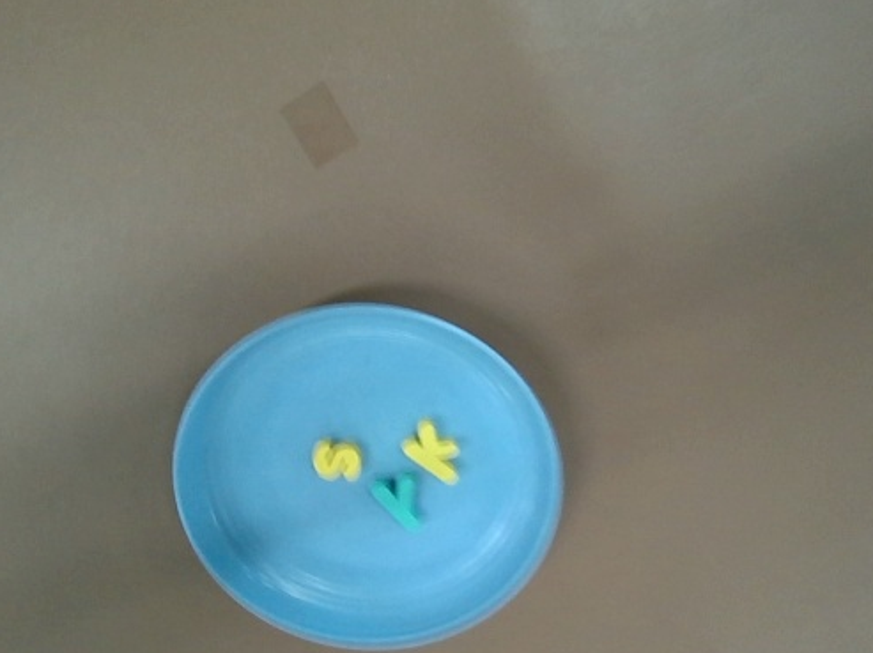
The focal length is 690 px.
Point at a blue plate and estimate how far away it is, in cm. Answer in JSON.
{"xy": [300, 545], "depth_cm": 38.3}
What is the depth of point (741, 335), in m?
0.350
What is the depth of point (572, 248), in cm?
33.1
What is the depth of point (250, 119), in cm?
30.5
